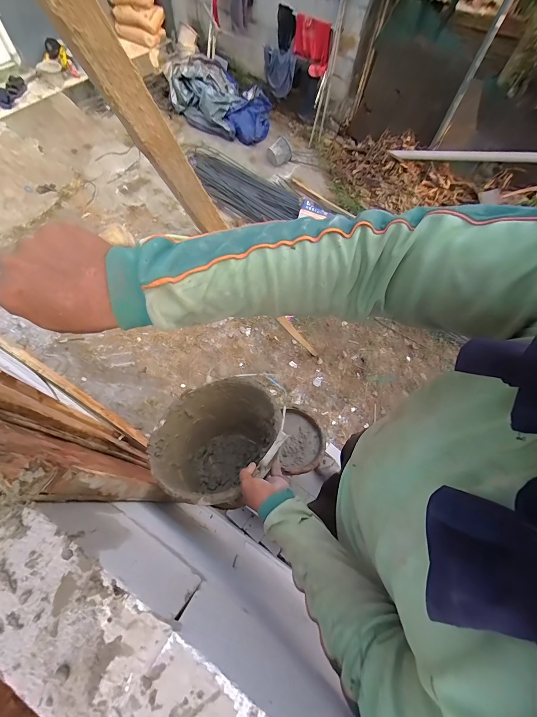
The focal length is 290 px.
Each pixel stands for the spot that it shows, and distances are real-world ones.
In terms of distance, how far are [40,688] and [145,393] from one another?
2.231 metres

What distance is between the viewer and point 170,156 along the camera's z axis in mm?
354

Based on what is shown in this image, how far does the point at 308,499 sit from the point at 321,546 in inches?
36.09

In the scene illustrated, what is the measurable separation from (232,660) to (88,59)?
0.549 metres

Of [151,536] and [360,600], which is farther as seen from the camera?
[151,536]

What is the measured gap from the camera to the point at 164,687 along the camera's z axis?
0.817 ft

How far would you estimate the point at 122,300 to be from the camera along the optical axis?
0.252 metres

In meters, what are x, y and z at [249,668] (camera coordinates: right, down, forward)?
(-0.019, 0.303, 0.289)

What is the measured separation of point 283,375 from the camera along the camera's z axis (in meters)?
2.466

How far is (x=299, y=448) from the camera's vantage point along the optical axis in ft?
3.961

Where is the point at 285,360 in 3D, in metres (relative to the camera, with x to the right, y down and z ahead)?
(0.149, 0.017, 2.519)

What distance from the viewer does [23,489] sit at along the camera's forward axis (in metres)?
0.288

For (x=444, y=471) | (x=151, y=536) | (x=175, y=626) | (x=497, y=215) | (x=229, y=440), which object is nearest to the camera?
(x=497, y=215)

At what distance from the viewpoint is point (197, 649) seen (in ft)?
0.867

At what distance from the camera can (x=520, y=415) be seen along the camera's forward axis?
15.2 cm

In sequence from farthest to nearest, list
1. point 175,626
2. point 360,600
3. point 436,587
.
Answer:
point 360,600
point 175,626
point 436,587

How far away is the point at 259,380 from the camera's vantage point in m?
2.445

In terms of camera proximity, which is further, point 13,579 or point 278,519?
point 278,519

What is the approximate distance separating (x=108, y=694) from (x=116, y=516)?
0.220 m

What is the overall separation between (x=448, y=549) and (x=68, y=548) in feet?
1.097

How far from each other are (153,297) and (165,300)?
10 millimetres

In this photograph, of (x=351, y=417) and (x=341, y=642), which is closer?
(x=341, y=642)

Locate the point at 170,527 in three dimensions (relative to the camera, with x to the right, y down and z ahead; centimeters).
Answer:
(-19.3, 33.2, 58.1)
